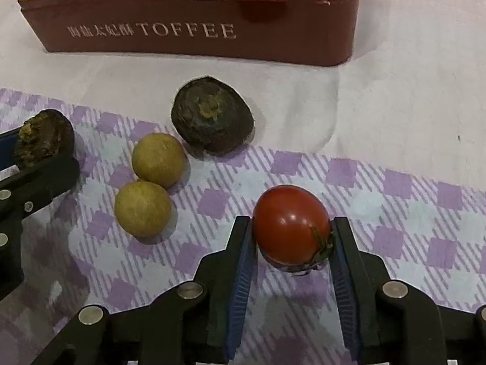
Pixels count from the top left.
i wonder if the red tomato is wider than 0.06 metres
A) No
B) Yes
A) No
width of the dark fruit at x=212, y=119?
A) 0.17 metres
B) 0.04 metres
C) 0.02 metres
D) 0.08 metres
B) 0.04 metres
Which is at a greater distance from the camera, the red tomato or the dark fruit at x=212, y=119?
A) the dark fruit
B) the red tomato
A) the dark fruit
